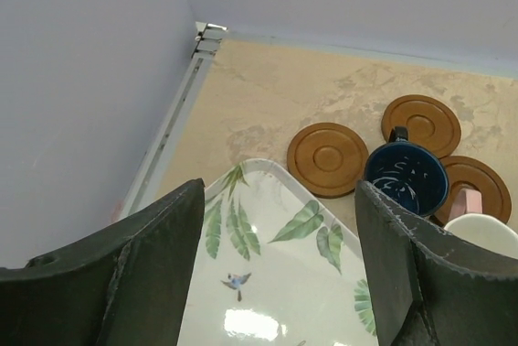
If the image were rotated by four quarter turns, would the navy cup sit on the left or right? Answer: right
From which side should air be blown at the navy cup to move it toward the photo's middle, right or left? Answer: right
